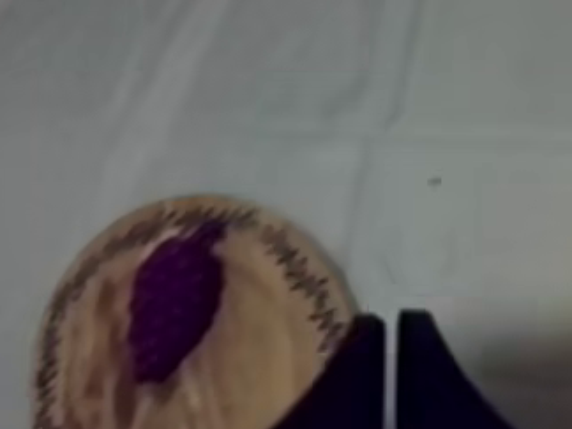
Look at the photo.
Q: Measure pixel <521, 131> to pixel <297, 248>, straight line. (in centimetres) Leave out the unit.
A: 18.2
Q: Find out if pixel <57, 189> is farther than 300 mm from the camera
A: yes
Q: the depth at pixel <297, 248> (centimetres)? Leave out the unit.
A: 49.6
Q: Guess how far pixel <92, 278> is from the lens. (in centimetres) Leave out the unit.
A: 57.2
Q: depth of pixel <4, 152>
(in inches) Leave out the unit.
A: 26.8
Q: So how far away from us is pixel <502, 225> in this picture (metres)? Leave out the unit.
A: 0.451
